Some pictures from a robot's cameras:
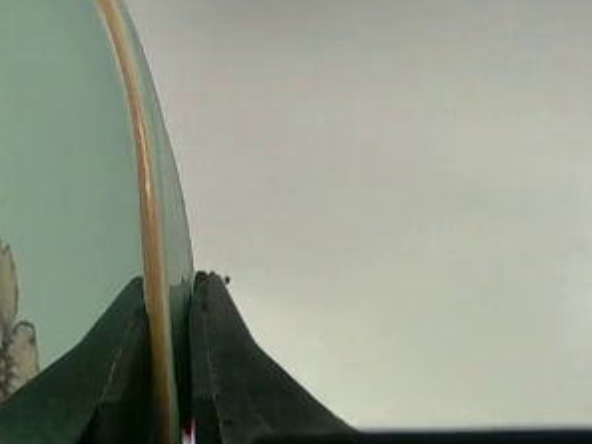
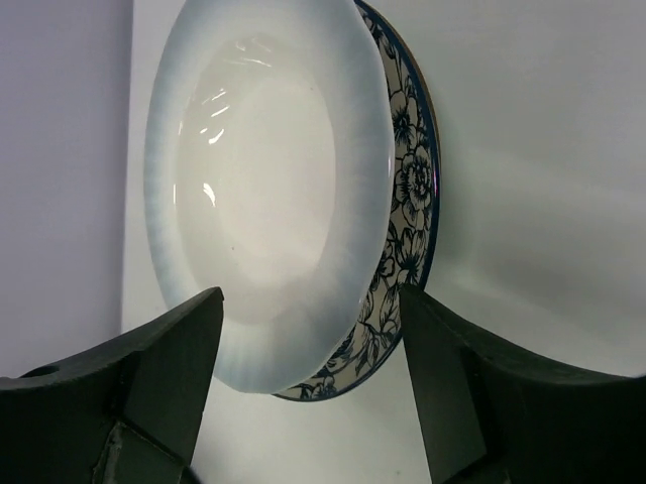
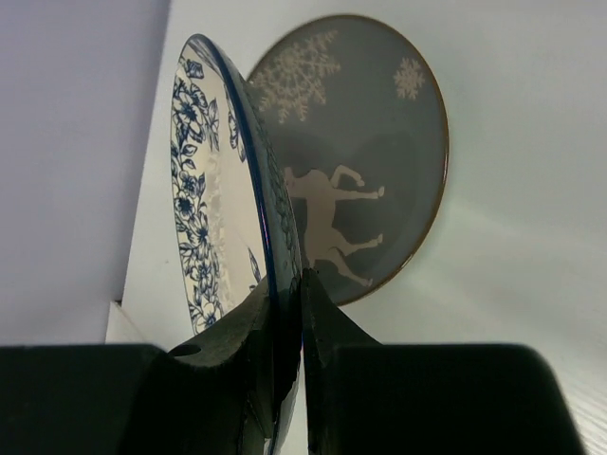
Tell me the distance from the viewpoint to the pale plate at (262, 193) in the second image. About 23.6cm
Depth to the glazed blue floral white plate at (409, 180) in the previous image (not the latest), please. About 15.9cm
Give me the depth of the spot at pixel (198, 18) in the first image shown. About 51.4cm
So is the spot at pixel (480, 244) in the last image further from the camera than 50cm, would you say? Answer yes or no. No
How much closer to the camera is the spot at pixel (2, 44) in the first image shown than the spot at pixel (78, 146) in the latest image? 28.3cm
